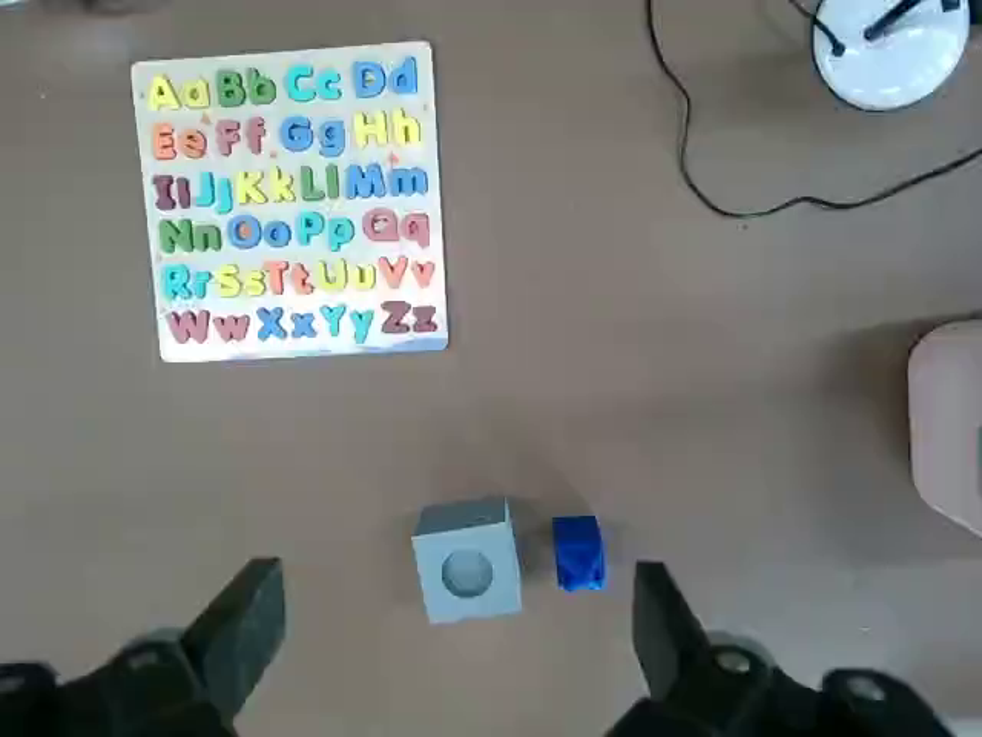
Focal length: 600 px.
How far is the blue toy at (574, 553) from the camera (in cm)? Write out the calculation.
True span ≈ 4.3 cm
Endpoints: (556, 555), (602, 551)
Apparent span = √((602 - 556)² + (555 - 551)²) = 46 px
Distance = focal length · true span / apparent span = 600 · 4.3 / 46 = 56.1 cm
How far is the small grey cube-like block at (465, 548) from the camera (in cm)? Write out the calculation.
True span ≈ 11.3 cm
Endpoints: (459, 502), (474, 616)
Apparent span = √((474 - 459)² + (616 - 502)²) = 115 px
Distance = focal length · true span / apparent span = 600 · 11.3 / 115 = 59.0 cm
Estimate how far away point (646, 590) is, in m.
0.125
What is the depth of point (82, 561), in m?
0.656
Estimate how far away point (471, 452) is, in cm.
63.0
